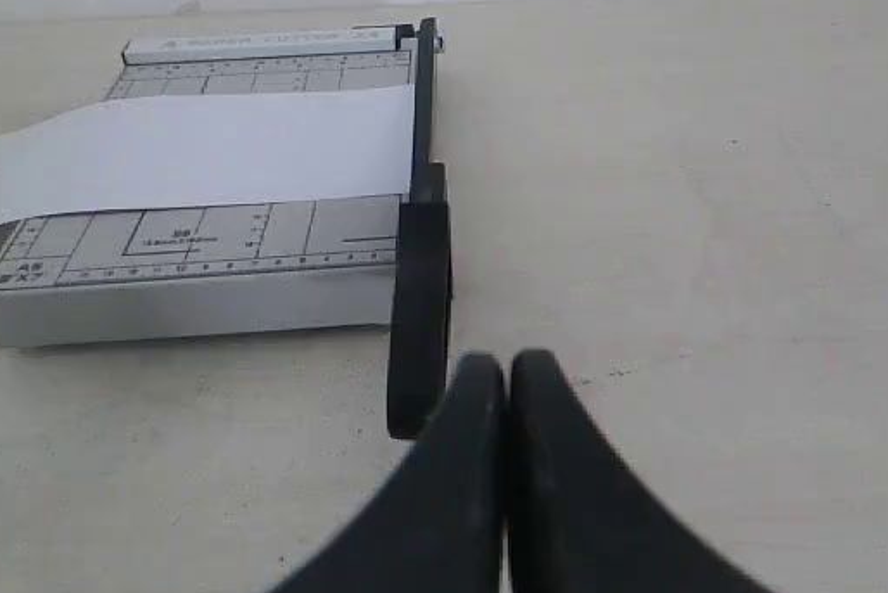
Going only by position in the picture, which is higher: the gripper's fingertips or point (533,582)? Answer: The gripper's fingertips.
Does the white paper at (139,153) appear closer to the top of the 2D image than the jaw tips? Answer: Yes.
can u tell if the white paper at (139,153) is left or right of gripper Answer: Left.
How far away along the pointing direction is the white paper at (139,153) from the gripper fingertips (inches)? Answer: 12.4 in.
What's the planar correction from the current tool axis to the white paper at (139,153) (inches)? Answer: 7.3 in left, then 2.5 in down.
